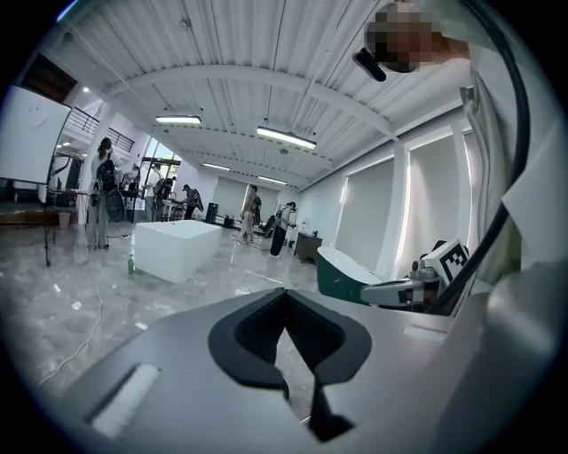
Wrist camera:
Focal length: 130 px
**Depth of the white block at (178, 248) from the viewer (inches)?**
Roughly 48.7 in

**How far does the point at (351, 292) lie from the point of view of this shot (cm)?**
Roughly 141.1 cm

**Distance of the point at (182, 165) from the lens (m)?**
Roughly 4.087 m

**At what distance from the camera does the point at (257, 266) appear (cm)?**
Roughly 254.9 cm

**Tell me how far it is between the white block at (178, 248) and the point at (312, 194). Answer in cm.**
Roughly 443.3 cm

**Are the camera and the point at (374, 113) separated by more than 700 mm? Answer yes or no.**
Yes

